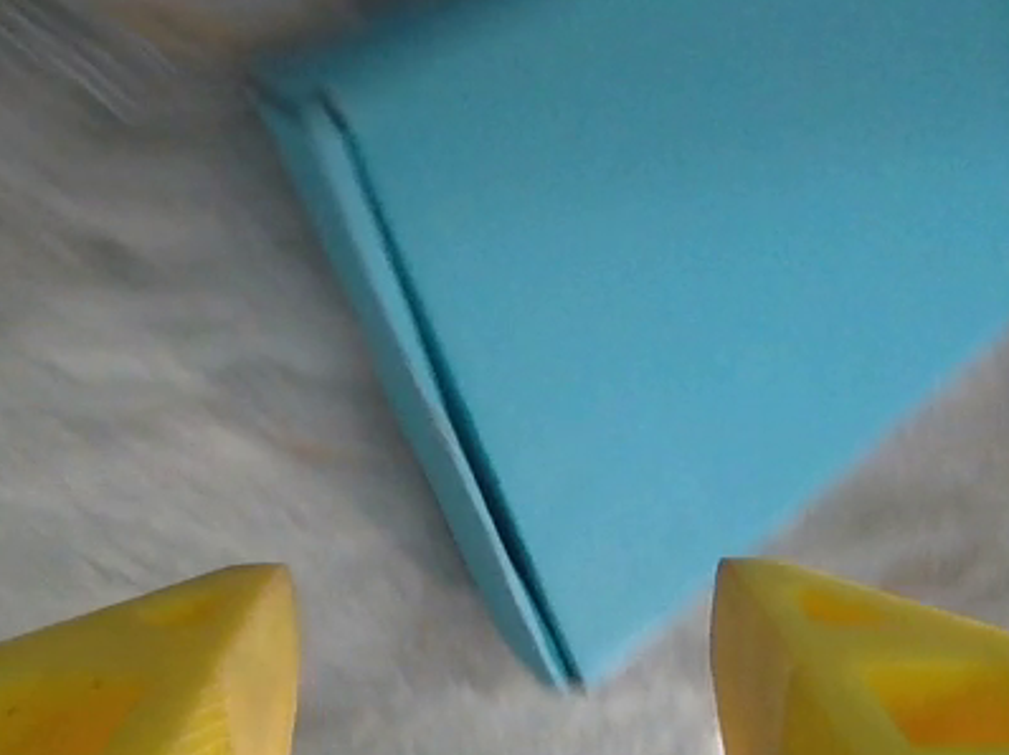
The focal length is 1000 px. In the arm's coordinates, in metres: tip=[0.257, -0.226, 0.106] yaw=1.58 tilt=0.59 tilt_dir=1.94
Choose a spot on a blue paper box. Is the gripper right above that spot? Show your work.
Blue paper box: pixel (673, 201)
Going straight down, the gripper lands at: (211, 332)
Gap right in the image: about 0.074 m
Gap up in the image: about 0.019 m
Image right, in the arm's axes = (cos(yaw), sin(yaw)) = (cos(1.58), sin(1.58)) = (-0.009, 1.000)
Image up, in the arm's axes = (-sin(yaw), cos(yaw)) = (-1.000, -0.009)
Move = gap right * image right + gap up * image up = 0.074 * (-0.009, 1.000) + 0.019 * (-1.000, -0.009) = (-0.020, 0.074) m
New position = tip + move = (0.257, -0.226) + (-0.020, 0.074) = (0.237, -0.152) m
Distance to move = sqrt((-0.020)^2 + 0.074^2) = 0.077 m
Lined up (within 0.02 m)? 0.077 >= 0.02, so no
